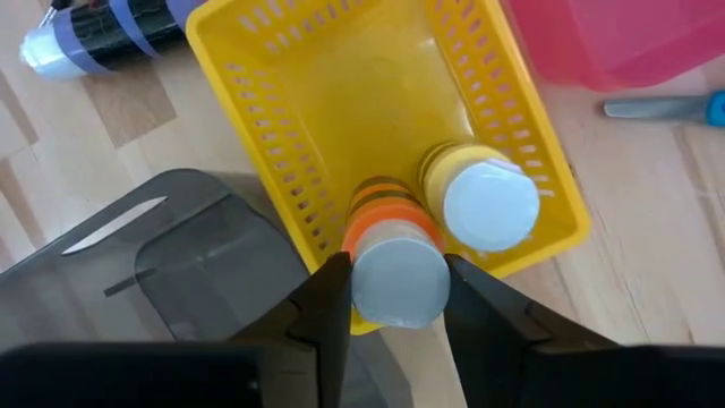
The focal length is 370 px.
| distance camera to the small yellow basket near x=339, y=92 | 201 millimetres |
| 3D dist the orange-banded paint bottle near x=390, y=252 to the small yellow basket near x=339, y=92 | 131 millimetres |
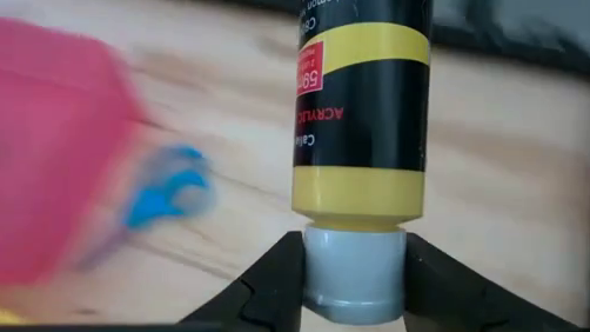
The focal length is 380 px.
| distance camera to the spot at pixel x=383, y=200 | 83 millimetres |
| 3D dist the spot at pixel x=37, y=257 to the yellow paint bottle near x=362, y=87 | 316 millimetres |
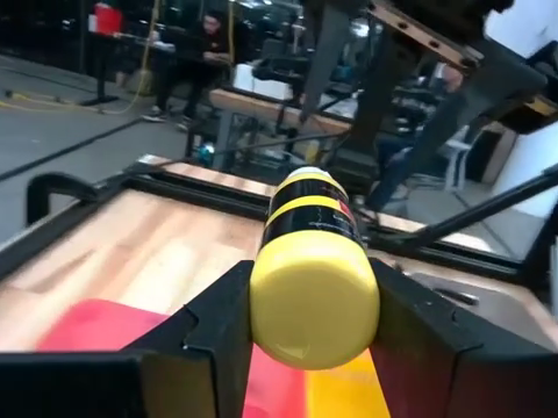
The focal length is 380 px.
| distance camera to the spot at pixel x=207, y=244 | 550 millimetres |
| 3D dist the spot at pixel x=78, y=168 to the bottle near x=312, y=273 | 2926 millimetres |
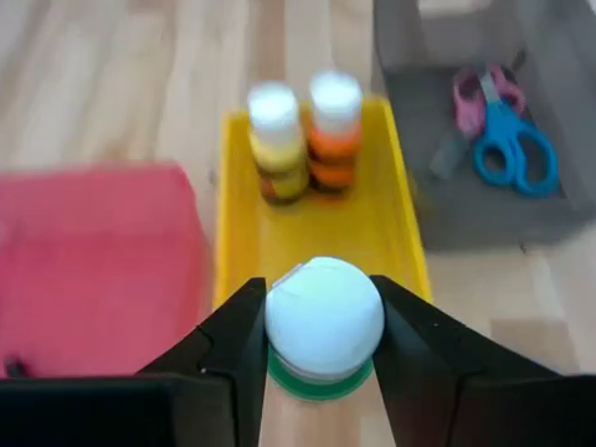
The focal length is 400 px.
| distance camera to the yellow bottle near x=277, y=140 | 226 millimetres |
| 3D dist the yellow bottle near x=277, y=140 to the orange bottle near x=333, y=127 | 32 millimetres |
